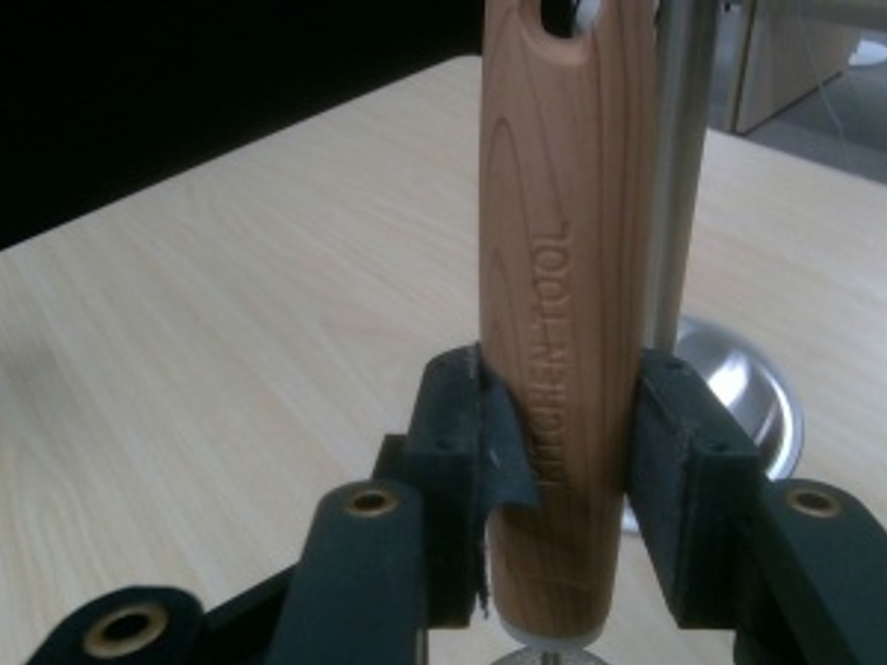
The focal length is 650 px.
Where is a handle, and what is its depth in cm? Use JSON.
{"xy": [566, 87], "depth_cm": 7.6}
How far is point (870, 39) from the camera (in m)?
2.20
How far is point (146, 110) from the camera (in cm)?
91.6
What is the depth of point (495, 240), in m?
0.09
